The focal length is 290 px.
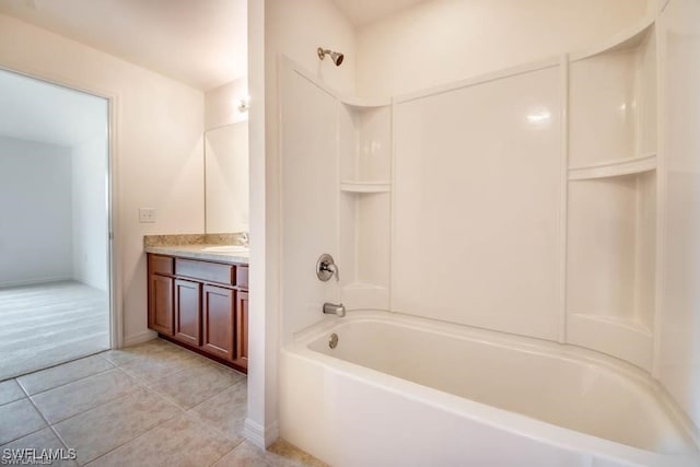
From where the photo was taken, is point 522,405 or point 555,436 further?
point 522,405

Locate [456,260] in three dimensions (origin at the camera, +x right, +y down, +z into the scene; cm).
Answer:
(63, 16, 170)

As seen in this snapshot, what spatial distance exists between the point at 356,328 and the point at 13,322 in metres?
3.55

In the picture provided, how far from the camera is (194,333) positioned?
216 cm

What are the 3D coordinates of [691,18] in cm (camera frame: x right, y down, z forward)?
(106, -67, 89)

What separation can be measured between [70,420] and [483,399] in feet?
7.05

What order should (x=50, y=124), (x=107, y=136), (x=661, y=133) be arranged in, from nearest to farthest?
(x=661, y=133)
(x=107, y=136)
(x=50, y=124)

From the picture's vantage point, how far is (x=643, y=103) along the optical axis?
48.1 inches

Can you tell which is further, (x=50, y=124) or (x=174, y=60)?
(x=50, y=124)

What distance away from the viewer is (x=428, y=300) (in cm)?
179

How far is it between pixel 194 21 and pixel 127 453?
2435 mm

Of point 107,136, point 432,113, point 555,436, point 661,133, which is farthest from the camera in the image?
point 107,136

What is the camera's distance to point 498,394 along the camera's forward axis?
1.49m

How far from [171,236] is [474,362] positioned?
268 centimetres

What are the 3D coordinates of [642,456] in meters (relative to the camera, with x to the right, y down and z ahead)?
(0.77, 0.59, 0.76)

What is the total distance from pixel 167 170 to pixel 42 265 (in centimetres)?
411

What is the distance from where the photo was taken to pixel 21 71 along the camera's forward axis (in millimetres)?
1869

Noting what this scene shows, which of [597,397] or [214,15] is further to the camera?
[214,15]

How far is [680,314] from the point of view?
938 millimetres

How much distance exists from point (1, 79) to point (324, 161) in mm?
3199

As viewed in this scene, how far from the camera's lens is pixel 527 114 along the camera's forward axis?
4.84 ft

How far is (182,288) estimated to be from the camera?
2236 mm

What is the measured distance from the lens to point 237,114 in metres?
2.65
